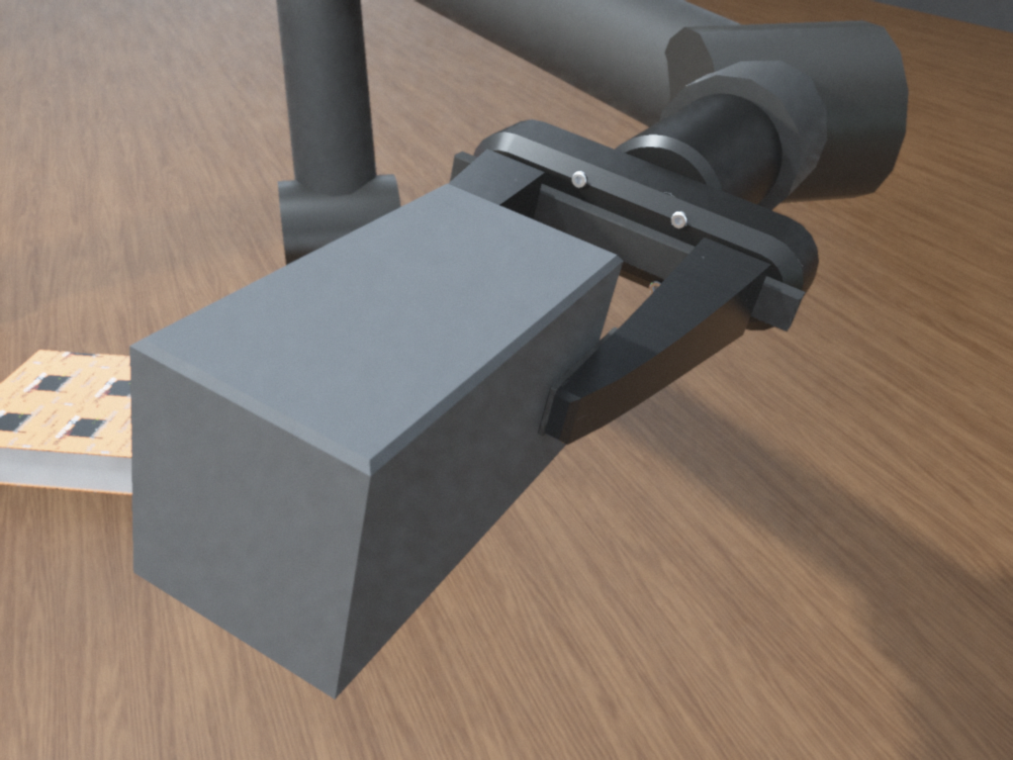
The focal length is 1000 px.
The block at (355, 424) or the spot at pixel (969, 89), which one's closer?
the block at (355, 424)
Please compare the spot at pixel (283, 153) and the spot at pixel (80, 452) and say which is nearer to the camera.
the spot at pixel (80, 452)
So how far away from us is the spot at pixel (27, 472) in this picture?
about 715 mm
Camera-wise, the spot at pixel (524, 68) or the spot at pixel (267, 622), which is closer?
the spot at pixel (267, 622)
